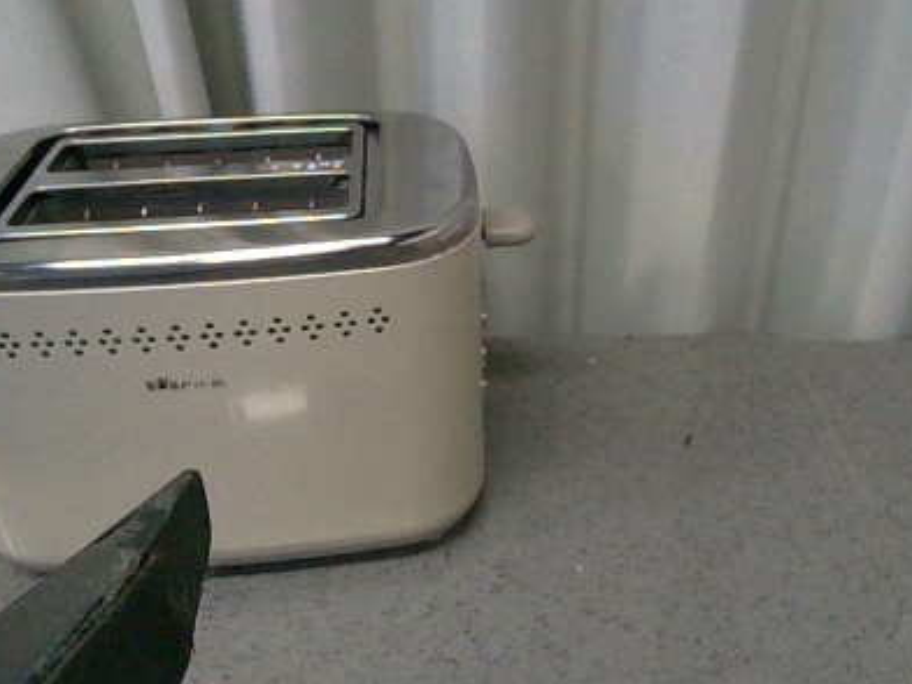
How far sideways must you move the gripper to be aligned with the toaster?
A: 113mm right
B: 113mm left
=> B
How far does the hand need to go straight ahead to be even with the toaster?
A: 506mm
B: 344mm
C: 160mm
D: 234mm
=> D
